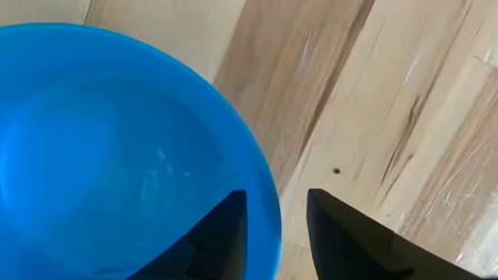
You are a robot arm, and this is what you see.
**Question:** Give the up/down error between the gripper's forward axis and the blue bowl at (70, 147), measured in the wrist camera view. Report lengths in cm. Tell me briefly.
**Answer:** Should be 0.2 centimetres up.

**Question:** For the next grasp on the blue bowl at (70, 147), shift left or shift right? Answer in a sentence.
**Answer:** Pretty sure it's left.

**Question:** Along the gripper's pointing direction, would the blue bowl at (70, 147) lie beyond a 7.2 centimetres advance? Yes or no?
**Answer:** No.

